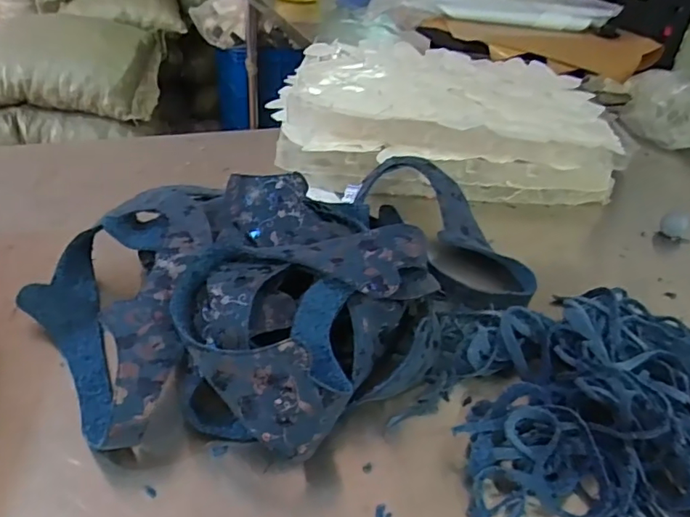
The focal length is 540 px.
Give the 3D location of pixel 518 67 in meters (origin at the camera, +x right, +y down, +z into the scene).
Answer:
(0.324, -0.356, 1.007)

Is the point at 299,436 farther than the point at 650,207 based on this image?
No

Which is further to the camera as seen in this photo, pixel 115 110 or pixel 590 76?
pixel 115 110

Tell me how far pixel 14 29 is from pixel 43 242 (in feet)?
6.911

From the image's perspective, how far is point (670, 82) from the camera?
3.296 feet

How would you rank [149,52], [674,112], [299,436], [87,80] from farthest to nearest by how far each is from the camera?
[149,52] > [87,80] > [674,112] > [299,436]

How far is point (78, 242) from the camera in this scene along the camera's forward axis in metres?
0.524

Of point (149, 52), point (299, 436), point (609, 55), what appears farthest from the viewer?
point (149, 52)

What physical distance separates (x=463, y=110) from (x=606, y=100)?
62.2cm

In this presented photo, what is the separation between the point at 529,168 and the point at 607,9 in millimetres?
727

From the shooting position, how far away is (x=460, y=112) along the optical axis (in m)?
0.755

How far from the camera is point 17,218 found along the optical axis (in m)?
0.623

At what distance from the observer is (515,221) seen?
73.6 cm

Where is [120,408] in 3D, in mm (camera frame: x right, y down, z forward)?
(-148, 99, 357)

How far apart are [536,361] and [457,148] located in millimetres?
349

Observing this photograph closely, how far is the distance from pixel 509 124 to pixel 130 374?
1.908 ft

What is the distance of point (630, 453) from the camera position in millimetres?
394

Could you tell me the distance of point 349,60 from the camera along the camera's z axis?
3.022 feet

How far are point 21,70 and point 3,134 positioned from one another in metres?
0.304

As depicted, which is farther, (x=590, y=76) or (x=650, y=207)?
(x=590, y=76)

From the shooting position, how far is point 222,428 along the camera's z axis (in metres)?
0.395

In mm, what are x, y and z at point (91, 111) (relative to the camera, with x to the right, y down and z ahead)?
(-1052, -610, 2239)

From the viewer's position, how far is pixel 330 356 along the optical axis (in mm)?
396
